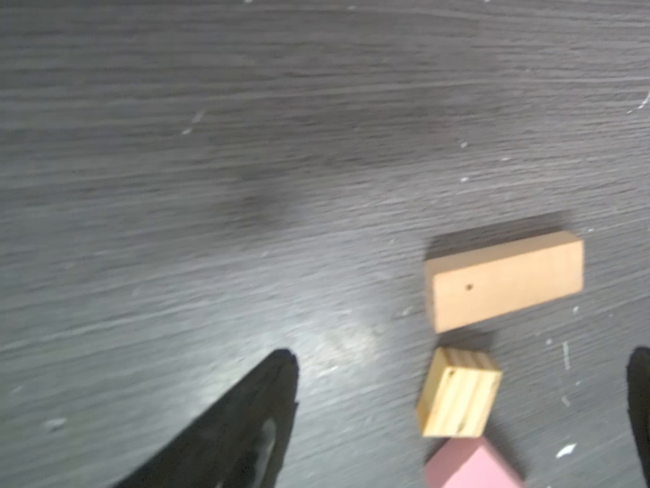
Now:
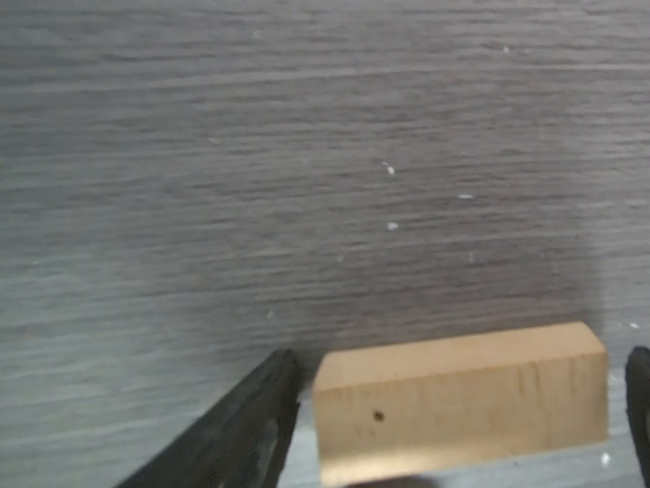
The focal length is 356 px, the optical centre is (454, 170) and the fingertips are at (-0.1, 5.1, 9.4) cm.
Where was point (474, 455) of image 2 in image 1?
[516, 305]
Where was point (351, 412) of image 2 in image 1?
[454, 286]
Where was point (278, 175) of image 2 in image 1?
[397, 151]
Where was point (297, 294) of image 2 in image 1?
[408, 226]
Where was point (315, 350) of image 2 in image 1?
[419, 261]
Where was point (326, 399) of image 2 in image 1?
[441, 281]
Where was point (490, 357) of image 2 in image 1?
[525, 250]
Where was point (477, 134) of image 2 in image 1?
[511, 121]
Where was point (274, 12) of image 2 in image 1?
[396, 45]
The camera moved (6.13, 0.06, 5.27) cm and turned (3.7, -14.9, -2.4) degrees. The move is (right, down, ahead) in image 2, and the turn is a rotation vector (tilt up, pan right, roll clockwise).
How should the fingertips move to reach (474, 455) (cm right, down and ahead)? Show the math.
In image 1: (516, 305)
Lens distortion: small
With the camera's turn undone = (516, 305) rotated by (-3.7, 14.9, 2.4) degrees = (615, 350)
Disparity in x = 615 - 474 = 141 px
Pixels from centre = 615 - 454 = 161 px
Depth = (focal length * move right - pixels from centre * move ahead) / disparity = (356 * 6.13 - 161 * 5.27) / 141 = (2182.28 - 848.47) / 141 = 1333.81 / 141 = 9.5 cm
Right of the camera ≈ 0.5 cm
Down from the camera ≈ 7.2 cm
Offset = (right, down, depth) - fingertips = (0.5, 7.2, 9.5) - (-0.1, 5.1, 9.4) = (0.6, 2.1, 0.1) cm
Would closing now pinch that exact spot? no
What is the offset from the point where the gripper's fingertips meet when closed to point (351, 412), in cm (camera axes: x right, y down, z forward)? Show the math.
In image 1: (454, 286)
Lens distortion: small
With the camera's turn undone = (454, 286) rotated by (-3.7, 14.9, 2.4) degrees = (544, 318)
Disparity in x = 544 - 351 = 193 px
Pixels from centre = 544 - 454 = 90 px
Depth = (focal length * move right - pixels from centre * move ahead) / disparity = (356 * 6.13 - 90 * 5.27) / 193 = (2182.28 - 474.3) / 193 = 1707.98 / 193 = 8.8 cm
Right of the camera ≈ -2.6 cm
Down from the camera ≈ 5.6 cm
Offset = (right, down, depth) - fingertips = (-2.6, 5.6, 8.8) - (-0.1, 5.1, 9.4) = (-2.5, 0.5, -0.6) cm
Would closing now pinch that exact spot? maybe
